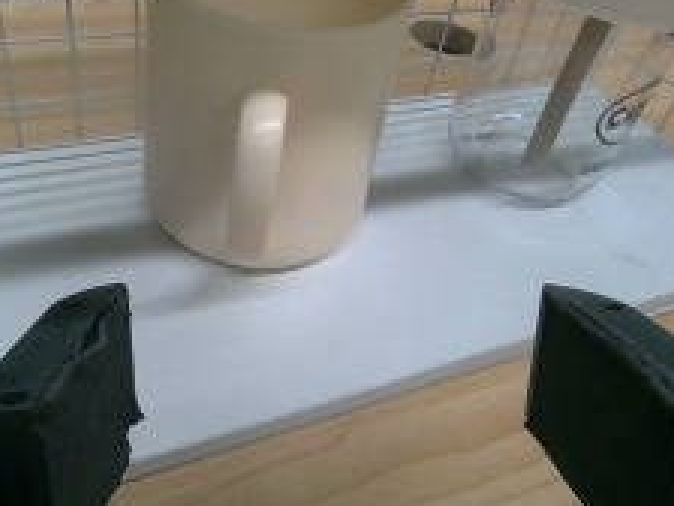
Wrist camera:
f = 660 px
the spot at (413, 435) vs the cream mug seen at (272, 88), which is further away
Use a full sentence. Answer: Between the spot at (413, 435) and the cream mug seen at (272, 88), the more distant from the lens is the spot at (413, 435).
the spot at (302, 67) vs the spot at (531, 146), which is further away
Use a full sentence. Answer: Between the spot at (302, 67) and the spot at (531, 146), the more distant from the lens is the spot at (531, 146).
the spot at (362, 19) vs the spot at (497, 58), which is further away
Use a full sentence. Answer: Between the spot at (362, 19) and the spot at (497, 58), the more distant from the lens is the spot at (497, 58).
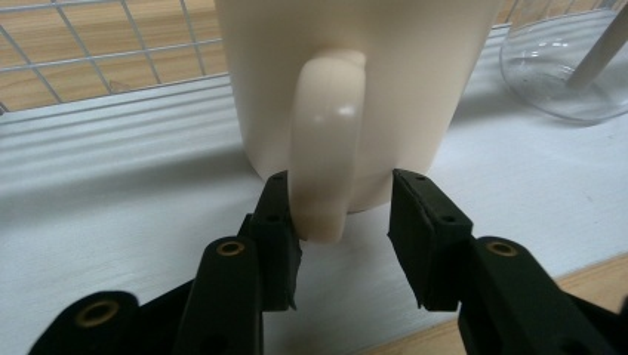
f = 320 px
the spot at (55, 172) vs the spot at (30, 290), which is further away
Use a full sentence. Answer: Between the spot at (55, 172) and the spot at (30, 290), the more distant from the lens is the spot at (55, 172).
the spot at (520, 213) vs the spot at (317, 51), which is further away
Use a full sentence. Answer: Between the spot at (520, 213) and the spot at (317, 51), the more distant from the lens is the spot at (520, 213).
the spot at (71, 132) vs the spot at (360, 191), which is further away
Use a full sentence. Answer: Between the spot at (71, 132) and the spot at (360, 191), the more distant from the lens is the spot at (71, 132).
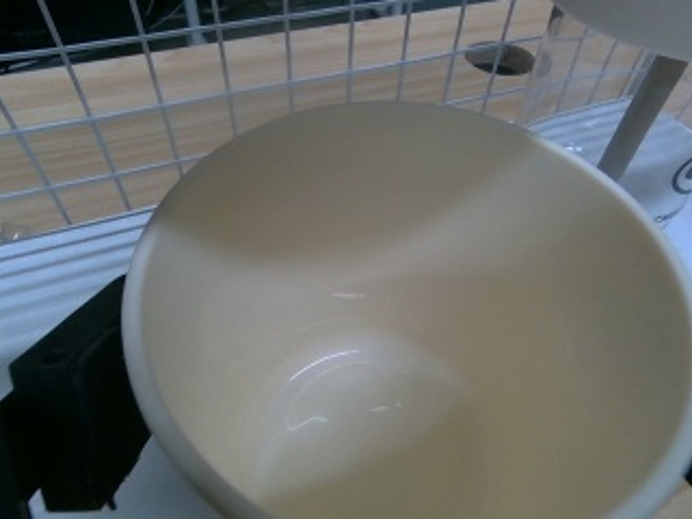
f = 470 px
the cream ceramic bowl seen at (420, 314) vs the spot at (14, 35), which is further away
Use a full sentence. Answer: Between the cream ceramic bowl seen at (420, 314) and the spot at (14, 35), the more distant from the lens is the spot at (14, 35).
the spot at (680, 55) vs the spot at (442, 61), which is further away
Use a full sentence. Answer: Between the spot at (680, 55) and the spot at (442, 61), the more distant from the lens is the spot at (442, 61).
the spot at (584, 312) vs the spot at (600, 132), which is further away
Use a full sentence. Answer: Between the spot at (584, 312) and the spot at (600, 132), the more distant from the lens is the spot at (600, 132).
